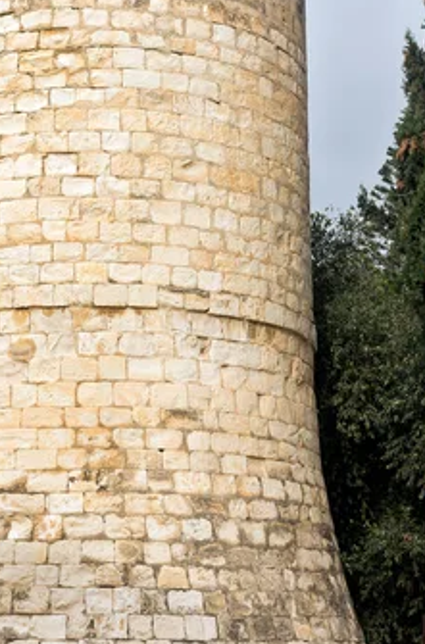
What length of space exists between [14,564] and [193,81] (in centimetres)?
435

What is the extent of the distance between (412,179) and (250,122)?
265cm

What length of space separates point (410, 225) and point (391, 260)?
240 centimetres

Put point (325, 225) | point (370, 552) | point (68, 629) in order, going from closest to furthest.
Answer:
point (68, 629), point (370, 552), point (325, 225)

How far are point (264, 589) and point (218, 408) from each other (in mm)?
1505

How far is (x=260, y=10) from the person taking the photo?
516 inches

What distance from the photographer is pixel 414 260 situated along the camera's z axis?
14065mm

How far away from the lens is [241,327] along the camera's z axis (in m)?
12.4

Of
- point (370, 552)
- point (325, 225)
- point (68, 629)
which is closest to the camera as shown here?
point (68, 629)

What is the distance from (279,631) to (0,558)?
90.9 inches

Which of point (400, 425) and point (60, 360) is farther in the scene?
point (400, 425)

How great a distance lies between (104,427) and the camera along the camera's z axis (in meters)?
11.6

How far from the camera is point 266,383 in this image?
12528 millimetres

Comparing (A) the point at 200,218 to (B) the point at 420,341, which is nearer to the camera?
(A) the point at 200,218

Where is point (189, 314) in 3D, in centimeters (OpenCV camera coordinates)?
(-19, -6, 1203)

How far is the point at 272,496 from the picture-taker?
12.3 m

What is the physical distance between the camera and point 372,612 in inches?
572

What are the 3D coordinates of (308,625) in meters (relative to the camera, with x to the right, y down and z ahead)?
(0.79, 2.49, 12.01)

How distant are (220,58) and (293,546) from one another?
4275mm

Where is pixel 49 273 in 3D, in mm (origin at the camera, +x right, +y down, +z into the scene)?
(-1347, -395, 11833)

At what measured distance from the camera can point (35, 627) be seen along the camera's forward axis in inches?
434

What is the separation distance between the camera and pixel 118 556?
1129 centimetres

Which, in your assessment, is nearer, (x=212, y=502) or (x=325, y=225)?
(x=212, y=502)
